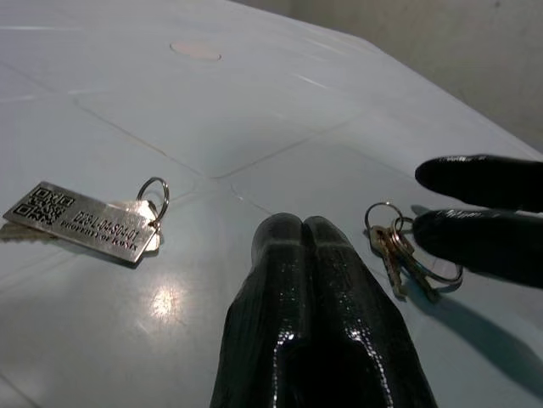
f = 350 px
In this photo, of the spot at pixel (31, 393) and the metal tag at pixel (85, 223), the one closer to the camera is the spot at pixel (31, 393).
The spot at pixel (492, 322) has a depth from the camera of 0.140 m.
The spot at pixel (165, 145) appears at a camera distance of 0.176 m.
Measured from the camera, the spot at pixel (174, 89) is 0.235 m away.
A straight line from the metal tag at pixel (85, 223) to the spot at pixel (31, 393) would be 0.057 m long.
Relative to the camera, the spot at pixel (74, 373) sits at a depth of 0.084 m.
